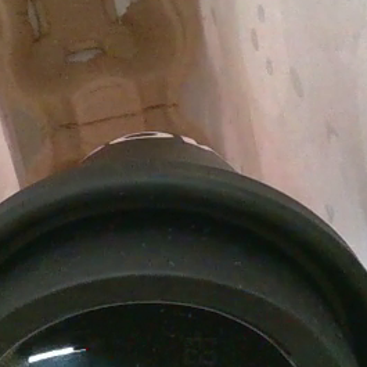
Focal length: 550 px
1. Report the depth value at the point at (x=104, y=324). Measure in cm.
About 7.1 centimetres
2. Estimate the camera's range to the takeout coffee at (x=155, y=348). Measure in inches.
About 2.8 inches
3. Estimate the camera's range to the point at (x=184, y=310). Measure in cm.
About 7.1 centimetres
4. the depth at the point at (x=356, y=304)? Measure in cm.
About 8.7 centimetres
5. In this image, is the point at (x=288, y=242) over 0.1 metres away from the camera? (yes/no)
No
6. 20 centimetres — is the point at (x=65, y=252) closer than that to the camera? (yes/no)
Yes
